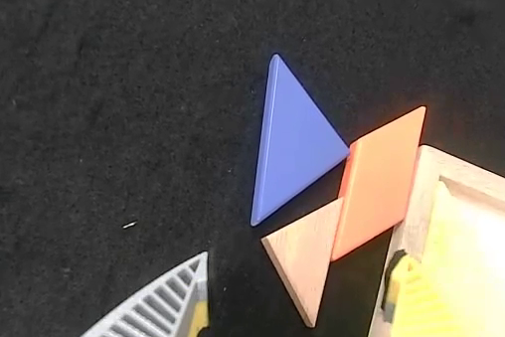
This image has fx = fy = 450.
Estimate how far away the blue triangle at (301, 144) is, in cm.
17.4
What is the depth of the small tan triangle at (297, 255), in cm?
15.9
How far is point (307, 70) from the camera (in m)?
0.182
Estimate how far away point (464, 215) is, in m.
0.168
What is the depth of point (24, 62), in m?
0.159
